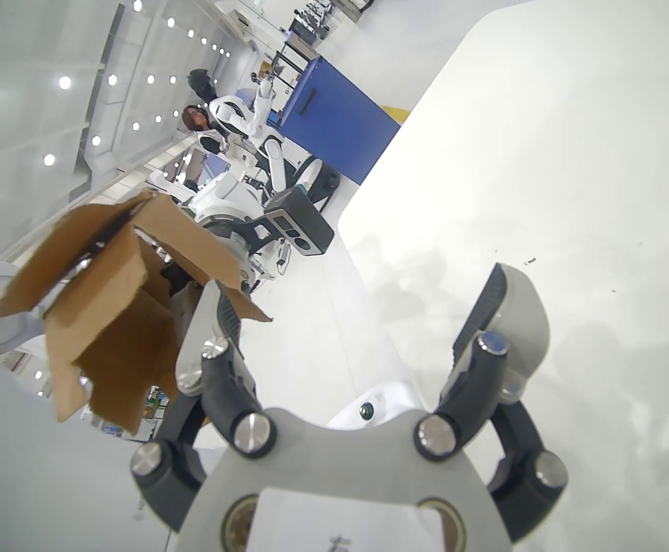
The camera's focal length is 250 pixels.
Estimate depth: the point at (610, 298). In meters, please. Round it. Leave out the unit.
0.21
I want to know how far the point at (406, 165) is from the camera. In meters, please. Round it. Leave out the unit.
0.53
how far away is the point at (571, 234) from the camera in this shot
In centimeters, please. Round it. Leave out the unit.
25
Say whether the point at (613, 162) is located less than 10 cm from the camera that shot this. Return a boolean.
False
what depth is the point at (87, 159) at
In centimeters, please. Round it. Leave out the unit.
439
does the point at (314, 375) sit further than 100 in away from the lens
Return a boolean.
False
